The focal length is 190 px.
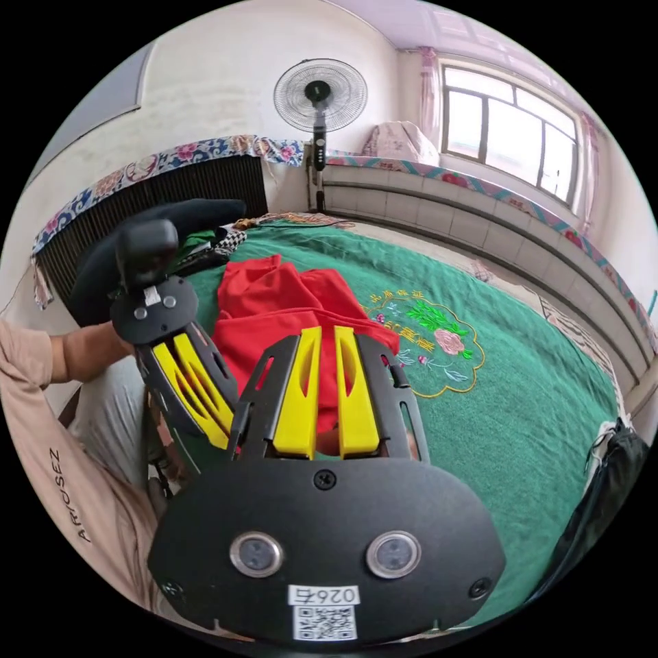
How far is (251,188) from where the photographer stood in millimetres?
1096

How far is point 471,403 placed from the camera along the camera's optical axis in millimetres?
296

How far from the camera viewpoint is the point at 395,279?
58.8cm

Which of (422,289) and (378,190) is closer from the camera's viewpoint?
(422,289)

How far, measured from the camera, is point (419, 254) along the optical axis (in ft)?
2.248

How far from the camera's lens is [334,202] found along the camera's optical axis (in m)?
1.601

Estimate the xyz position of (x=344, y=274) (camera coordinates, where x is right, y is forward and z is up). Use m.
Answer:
(0.040, 0.609, 0.190)

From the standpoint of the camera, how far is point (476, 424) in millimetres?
265

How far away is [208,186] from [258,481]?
1482 mm

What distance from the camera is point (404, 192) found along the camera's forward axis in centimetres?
119.9

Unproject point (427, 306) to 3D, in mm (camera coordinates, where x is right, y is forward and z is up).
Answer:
(262, 492, 73)

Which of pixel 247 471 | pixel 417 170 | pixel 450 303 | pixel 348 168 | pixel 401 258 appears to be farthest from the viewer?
pixel 348 168

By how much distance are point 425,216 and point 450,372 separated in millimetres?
1403

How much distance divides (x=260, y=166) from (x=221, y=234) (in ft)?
2.912

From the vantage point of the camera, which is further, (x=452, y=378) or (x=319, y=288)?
(x=319, y=288)

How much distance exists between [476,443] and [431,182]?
1.567m

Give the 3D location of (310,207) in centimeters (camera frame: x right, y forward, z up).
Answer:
(-22.4, 177.4, 131.7)

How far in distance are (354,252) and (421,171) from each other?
1061 millimetres

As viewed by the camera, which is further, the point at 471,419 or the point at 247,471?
the point at 471,419

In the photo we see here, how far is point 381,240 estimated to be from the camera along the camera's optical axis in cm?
83.1

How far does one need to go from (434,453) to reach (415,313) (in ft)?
1.102

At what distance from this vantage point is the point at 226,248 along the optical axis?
71.2 centimetres

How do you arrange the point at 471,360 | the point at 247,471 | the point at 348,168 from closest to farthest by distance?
the point at 247,471 → the point at 471,360 → the point at 348,168
